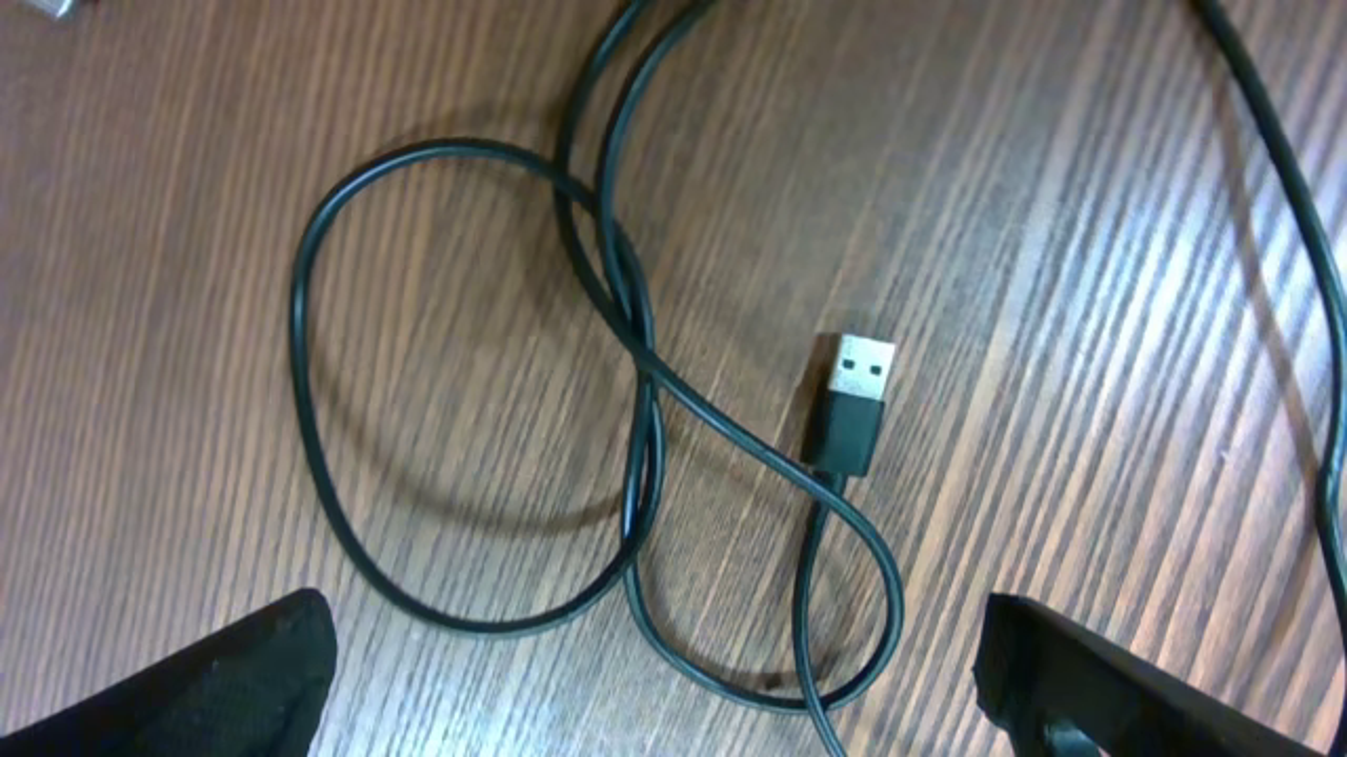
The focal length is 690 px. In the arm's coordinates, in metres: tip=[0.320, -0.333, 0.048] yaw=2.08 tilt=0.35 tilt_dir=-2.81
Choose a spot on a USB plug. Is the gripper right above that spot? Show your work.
USB plug: at (849, 406)
Spot straight below the gripper: (651, 515)
Offset right in the image: about 0.041 m
Offset up in the image: about 0.025 m
Image right, in the arm's axes = (cos(yaw), sin(yaw)) = (cos(2.08), sin(2.08)) = (-0.487, 0.873)
Image up, in the arm's axes = (-sin(yaw), cos(yaw)) = (-0.873, -0.487)
Move = offset right * image right + offset up * image up = 0.041 * (-0.487, 0.873) + 0.025 * (-0.873, -0.487) = (-0.042, 0.024) m
Goal = tip + move = (0.320, -0.333) + (-0.042, 0.024) = (0.278, -0.309) m
Length of the move = sqrt((-0.042)^2 + 0.024^2) = 0.048 m
Lined up (within 0.02 m)? 0.048 >= 0.02, so no
